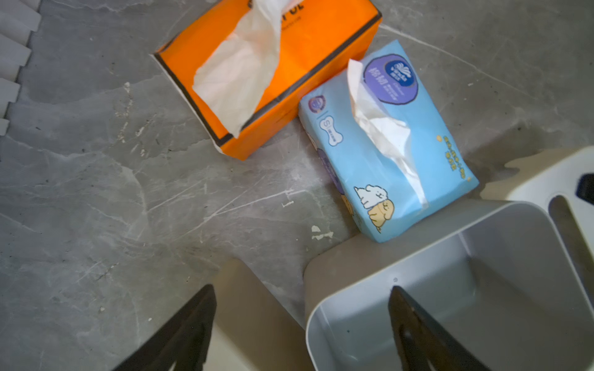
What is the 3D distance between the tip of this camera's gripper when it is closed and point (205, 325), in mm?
42

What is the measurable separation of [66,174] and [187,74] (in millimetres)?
193

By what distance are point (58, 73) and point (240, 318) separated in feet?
0.993

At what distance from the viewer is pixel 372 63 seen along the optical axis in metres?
0.170

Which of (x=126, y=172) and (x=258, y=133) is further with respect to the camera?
(x=126, y=172)

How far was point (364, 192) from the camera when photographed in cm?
16.9

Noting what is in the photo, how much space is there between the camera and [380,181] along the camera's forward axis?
0.546ft

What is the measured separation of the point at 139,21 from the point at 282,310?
12.97 inches

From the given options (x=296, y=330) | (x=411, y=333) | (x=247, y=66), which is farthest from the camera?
(x=296, y=330)

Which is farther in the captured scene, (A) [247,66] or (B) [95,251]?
(B) [95,251]

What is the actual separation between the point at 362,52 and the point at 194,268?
261 millimetres

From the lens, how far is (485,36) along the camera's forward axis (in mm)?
235

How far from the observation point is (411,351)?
78mm

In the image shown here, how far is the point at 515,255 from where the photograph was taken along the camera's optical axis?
0.588 feet

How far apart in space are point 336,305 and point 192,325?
0.180m

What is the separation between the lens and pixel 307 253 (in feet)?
0.733

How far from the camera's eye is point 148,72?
224 mm

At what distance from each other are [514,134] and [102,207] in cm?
45.8

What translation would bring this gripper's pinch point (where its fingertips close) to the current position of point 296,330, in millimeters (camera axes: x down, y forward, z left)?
(93, 115, 2)

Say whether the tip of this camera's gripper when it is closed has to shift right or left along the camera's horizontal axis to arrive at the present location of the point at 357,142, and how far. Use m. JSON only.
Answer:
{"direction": "right", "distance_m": 0.048}

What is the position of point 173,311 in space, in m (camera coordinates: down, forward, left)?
(0.129, 0.218, 0.131)

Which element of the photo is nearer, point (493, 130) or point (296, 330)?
point (296, 330)

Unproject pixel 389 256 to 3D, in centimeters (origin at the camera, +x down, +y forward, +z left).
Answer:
(5.1, 14.7, -6.5)

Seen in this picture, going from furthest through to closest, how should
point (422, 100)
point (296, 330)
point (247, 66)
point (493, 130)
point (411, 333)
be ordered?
point (493, 130) > point (296, 330) > point (422, 100) > point (247, 66) > point (411, 333)

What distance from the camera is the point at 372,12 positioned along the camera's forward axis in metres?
0.151

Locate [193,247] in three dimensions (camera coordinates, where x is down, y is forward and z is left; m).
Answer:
(0.067, 0.220, 0.111)

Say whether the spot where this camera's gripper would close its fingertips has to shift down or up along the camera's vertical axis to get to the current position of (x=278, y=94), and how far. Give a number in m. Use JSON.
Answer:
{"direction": "up", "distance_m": 0.108}
